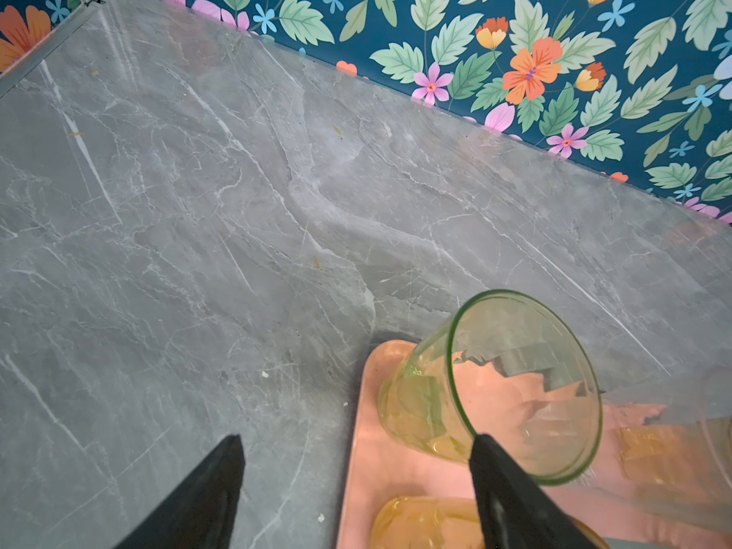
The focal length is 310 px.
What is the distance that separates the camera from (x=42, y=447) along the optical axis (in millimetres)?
193

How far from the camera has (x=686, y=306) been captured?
17.18 inches

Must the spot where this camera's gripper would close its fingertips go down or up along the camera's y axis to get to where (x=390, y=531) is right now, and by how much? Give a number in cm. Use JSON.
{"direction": "down", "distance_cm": 11.6}

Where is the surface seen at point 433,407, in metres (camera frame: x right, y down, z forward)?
(0.033, 0.062, 0.151)

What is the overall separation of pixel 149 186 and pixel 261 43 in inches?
10.31

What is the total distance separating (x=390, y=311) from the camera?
303mm

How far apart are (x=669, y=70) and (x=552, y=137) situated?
0.143 metres

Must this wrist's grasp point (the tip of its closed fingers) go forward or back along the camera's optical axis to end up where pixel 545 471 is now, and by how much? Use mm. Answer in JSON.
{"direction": "forward", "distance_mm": 40}

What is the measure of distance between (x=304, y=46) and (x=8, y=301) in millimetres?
445

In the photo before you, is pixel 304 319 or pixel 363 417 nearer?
pixel 363 417

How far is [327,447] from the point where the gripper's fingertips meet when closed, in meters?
0.165

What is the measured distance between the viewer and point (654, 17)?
0.384 metres

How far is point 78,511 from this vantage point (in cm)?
18.5

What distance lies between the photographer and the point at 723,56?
0.406 meters

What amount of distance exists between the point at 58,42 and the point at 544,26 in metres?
0.583

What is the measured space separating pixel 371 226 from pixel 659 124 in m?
0.494

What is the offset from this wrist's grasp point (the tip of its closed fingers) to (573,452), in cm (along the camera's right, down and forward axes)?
(9.8, 2.5, 4.8)

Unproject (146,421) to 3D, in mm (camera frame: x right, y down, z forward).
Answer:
(-155, 97, 213)

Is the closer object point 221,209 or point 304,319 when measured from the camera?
point 304,319

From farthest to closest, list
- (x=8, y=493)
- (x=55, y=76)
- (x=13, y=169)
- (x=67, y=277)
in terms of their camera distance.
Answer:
(x=55, y=76) > (x=13, y=169) > (x=67, y=277) > (x=8, y=493)

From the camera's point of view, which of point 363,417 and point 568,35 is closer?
point 363,417

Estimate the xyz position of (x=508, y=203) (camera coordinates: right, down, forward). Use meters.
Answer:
(0.195, -0.090, 0.424)

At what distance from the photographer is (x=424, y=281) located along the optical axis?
33.0cm

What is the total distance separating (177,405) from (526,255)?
1.295 feet

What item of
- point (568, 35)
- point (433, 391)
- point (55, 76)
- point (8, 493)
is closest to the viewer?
point (433, 391)

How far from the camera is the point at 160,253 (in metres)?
0.265

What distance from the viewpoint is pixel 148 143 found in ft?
1.008
